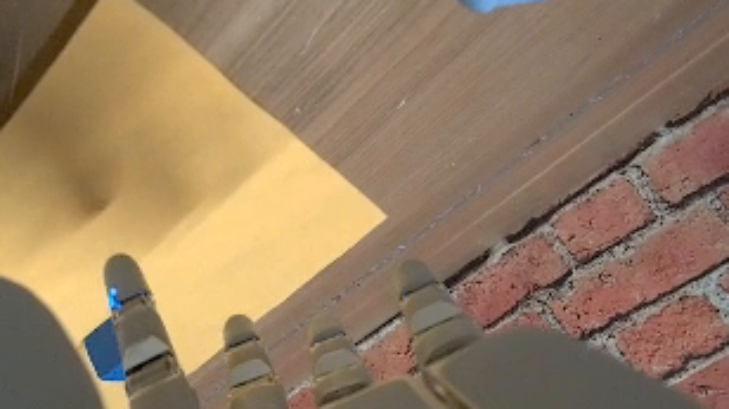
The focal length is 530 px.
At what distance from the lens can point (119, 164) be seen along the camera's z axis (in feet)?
0.604

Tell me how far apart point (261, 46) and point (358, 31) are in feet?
0.154

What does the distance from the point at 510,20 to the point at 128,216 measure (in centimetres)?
20.2

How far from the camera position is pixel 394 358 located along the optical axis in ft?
2.516

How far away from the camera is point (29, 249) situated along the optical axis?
0.183m

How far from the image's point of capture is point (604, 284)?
0.731 meters

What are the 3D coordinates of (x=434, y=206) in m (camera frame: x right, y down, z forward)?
(0.051, 0.004, 0.471)

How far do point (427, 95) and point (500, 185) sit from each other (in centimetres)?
25.7

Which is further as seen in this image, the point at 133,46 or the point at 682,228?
the point at 682,228

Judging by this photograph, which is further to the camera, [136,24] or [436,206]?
[436,206]

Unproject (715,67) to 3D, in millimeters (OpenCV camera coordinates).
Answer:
(314, -110, 659)

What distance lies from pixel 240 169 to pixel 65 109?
9.7 cm

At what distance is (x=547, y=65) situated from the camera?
379 mm

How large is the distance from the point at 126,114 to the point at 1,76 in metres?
0.046

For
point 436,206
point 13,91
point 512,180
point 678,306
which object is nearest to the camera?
point 13,91

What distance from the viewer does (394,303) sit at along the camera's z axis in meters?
0.709

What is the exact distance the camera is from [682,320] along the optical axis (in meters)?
0.707

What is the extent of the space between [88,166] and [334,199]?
0.592 ft

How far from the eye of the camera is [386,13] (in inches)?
9.02

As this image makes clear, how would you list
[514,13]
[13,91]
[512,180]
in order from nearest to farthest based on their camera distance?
[13,91] → [514,13] → [512,180]

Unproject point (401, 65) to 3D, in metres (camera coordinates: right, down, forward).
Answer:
(0.012, -0.056, 0.265)

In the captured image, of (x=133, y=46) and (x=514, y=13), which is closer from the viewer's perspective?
(x=133, y=46)

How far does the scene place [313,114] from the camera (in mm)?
249
